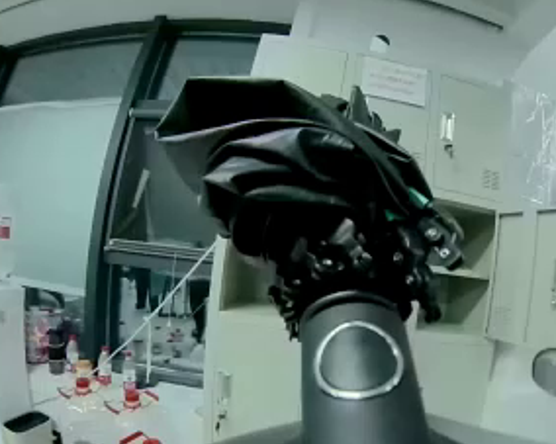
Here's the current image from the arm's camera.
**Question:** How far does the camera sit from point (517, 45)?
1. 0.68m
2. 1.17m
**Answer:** 2

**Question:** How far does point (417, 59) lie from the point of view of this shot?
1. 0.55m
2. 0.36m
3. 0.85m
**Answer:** 3

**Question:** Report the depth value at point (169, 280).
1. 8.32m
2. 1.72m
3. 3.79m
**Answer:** 2

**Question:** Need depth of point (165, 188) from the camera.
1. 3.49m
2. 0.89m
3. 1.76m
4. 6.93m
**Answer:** 3

